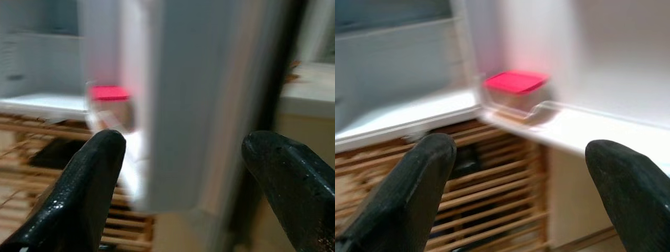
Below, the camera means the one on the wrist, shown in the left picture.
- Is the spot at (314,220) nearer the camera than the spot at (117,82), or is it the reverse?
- the spot at (314,220)
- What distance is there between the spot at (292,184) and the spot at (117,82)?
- 0.383 m
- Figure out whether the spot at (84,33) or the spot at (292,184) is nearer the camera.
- the spot at (292,184)
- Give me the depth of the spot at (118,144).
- 0.094 m
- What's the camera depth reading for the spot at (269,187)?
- 0.082 m
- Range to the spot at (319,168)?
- 0.065 m
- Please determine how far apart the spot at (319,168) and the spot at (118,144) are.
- 0.075 m
